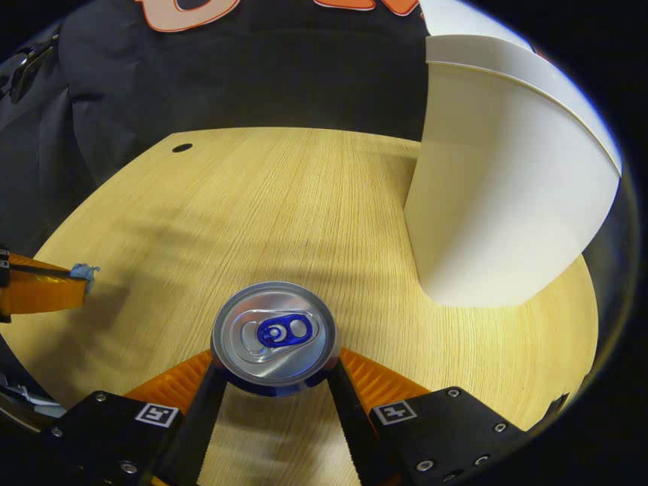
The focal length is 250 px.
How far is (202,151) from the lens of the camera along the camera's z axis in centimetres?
41.0

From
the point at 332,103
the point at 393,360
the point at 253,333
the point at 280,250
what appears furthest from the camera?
the point at 332,103

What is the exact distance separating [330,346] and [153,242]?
0.266 meters

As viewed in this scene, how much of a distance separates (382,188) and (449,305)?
0.684 ft

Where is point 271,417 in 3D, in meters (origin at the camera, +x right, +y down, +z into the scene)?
(-0.030, 0.152, 0.136)

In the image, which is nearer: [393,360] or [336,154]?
[393,360]

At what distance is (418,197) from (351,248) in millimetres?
101

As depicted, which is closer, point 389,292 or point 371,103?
point 389,292

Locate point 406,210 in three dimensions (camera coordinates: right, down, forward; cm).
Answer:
(10.8, -4.7, 29.7)

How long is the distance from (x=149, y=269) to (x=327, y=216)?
0.742 ft

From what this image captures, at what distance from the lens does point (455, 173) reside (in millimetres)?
161

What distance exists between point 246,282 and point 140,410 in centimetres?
17.9

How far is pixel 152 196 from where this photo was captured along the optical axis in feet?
1.027

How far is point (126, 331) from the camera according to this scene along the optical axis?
166 mm

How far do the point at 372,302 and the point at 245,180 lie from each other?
266 mm

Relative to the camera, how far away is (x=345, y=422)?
80 mm

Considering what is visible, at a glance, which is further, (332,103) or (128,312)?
(332,103)

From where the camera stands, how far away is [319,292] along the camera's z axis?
0.727 ft

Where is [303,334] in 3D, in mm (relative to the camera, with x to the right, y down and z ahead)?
(-8, 50, 109)

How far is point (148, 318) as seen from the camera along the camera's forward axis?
181 mm

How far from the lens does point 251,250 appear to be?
0.252m

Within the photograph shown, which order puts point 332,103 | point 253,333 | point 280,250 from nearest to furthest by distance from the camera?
point 253,333
point 280,250
point 332,103

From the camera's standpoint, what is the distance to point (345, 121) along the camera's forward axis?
461 mm
